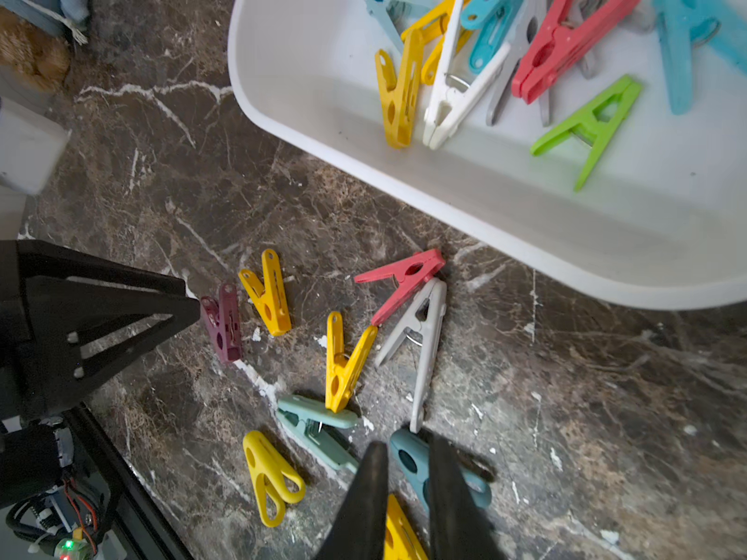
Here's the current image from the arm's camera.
At what distance from the camera does the red clothespin at column 415, row 269 appear?
a: 82 millimetres b: 180 millimetres
b
From the camera, how far is the purple clothespin at column 219, row 311?
a: 144 millimetres b: 237 millimetres
b
What does the purple clothespin at column 219, row 311 measure lengthwise?
a: 23 millimetres b: 46 millimetres
b
